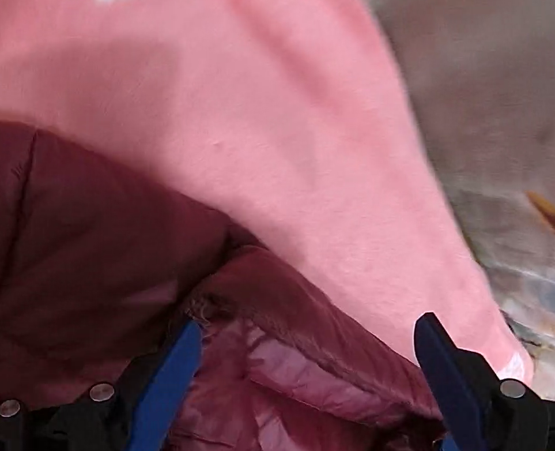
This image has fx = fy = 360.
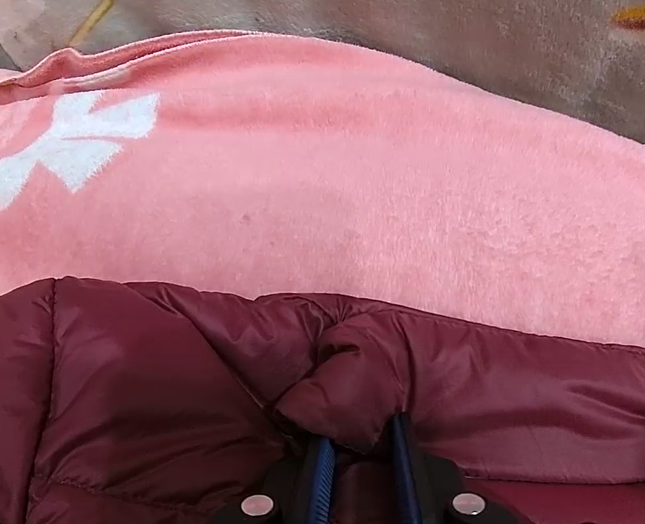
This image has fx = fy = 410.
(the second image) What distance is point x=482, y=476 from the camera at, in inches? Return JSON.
{"estimate_in": 3.6}
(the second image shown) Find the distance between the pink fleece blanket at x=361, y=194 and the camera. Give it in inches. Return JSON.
{"estimate_in": 6.3}
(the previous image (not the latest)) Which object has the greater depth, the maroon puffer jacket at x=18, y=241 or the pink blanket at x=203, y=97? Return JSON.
{"estimate": "pink blanket"}
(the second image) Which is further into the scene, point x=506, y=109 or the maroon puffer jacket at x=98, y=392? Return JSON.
{"estimate": "point x=506, y=109"}
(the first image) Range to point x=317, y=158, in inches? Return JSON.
{"estimate_in": 7.2}
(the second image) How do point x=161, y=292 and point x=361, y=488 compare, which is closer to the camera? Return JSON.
{"estimate": "point x=361, y=488"}
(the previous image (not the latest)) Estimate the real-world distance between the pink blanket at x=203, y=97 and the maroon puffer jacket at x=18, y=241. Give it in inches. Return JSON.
{"estimate_in": 3.8}
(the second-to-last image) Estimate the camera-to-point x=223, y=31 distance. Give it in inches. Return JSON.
{"estimate_in": 5.8}
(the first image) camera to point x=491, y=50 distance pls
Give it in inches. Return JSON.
{"estimate_in": 5.9}
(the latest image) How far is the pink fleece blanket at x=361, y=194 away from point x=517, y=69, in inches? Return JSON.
{"estimate_in": 5.3}
